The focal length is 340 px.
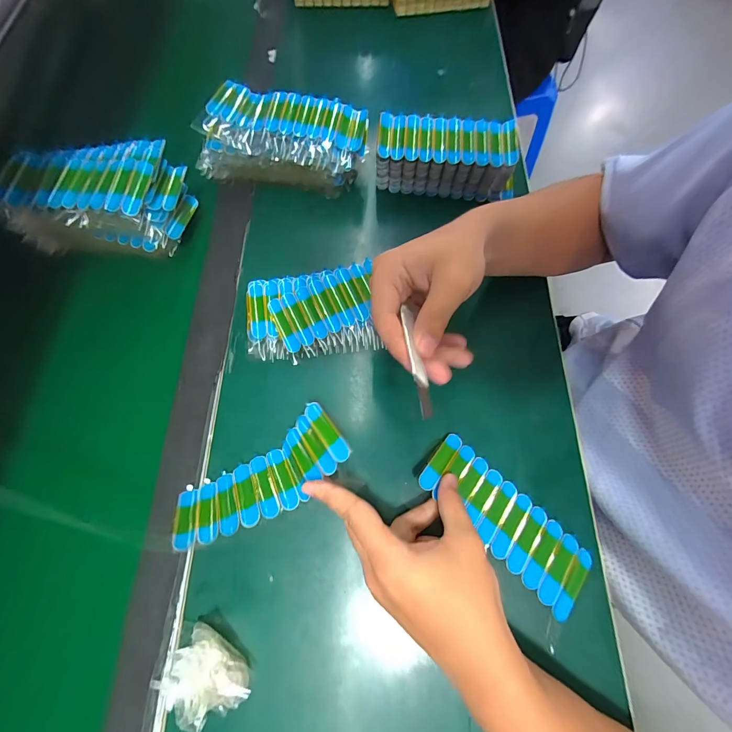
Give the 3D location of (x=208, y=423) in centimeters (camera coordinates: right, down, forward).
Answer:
(-15.1, 5.5, 32.7)

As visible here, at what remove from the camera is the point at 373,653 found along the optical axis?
267mm

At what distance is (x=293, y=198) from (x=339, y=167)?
0.236 feet

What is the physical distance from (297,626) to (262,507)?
3.95 inches

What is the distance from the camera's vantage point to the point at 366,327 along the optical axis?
348 mm

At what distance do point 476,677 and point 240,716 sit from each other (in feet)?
0.585

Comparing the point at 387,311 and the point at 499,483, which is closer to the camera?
the point at 387,311

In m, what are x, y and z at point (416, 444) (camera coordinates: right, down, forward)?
(0.048, 0.075, 0.328)

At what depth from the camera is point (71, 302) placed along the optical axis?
2.214ft

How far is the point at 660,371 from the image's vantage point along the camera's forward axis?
0.287m

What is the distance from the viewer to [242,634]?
275 millimetres

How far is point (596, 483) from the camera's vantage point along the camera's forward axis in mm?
319

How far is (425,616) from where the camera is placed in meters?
0.219

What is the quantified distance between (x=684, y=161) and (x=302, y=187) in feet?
1.177

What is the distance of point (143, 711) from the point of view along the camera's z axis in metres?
0.257

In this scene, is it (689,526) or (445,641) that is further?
(689,526)

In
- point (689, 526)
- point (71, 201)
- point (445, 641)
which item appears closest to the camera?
point (445, 641)

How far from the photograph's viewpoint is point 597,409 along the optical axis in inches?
14.19

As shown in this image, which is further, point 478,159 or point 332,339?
point 478,159

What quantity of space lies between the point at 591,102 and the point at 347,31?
222.1cm

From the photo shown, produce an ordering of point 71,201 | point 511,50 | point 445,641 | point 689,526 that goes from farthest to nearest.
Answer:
point 511,50 > point 71,201 > point 689,526 > point 445,641

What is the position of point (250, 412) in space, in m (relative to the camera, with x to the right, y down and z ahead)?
(-0.113, 0.045, 0.333)

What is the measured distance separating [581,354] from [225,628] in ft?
1.548
